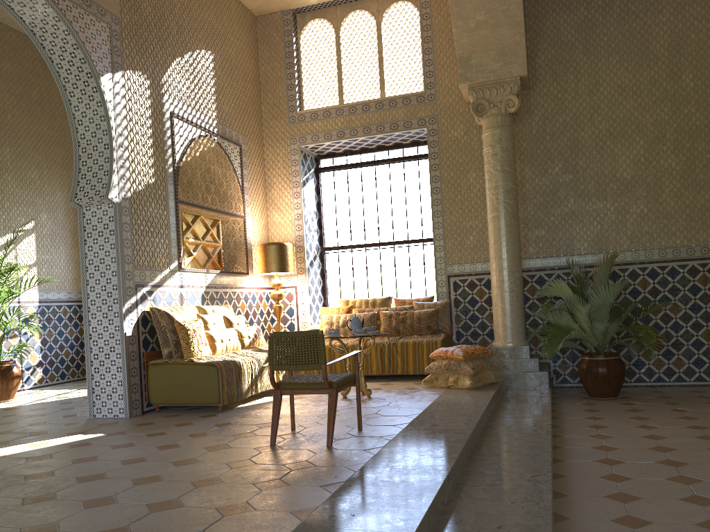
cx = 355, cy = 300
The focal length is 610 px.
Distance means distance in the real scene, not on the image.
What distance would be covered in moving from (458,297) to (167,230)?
5.75 metres

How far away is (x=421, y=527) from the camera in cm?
403

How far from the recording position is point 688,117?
36.3 ft

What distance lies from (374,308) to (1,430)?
6.86 metres

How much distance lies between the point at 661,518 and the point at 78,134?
28.6ft

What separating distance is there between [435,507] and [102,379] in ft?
20.2

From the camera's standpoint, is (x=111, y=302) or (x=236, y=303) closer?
(x=111, y=302)

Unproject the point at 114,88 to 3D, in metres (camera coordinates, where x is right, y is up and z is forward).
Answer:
(-3.50, 3.09, 8.94)

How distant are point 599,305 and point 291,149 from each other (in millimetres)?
7186

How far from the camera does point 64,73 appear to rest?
8660 millimetres

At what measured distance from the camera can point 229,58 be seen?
1232cm

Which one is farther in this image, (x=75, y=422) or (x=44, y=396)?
(x=44, y=396)

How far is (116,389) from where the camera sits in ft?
29.1

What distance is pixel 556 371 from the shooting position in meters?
11.8

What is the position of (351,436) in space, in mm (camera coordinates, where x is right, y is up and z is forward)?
(-34, -1500, 6777)

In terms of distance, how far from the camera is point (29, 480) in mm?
5632

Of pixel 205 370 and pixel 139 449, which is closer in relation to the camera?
pixel 139 449

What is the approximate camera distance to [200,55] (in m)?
11.3

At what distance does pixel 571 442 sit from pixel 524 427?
572mm

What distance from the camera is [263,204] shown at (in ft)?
44.2

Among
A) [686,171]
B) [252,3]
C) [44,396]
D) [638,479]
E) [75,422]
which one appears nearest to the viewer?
[638,479]

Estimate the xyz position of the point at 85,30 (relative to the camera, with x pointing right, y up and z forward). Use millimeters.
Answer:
(-3705, 3709, 8443)

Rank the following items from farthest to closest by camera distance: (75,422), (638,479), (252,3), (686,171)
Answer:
1. (252,3)
2. (686,171)
3. (75,422)
4. (638,479)
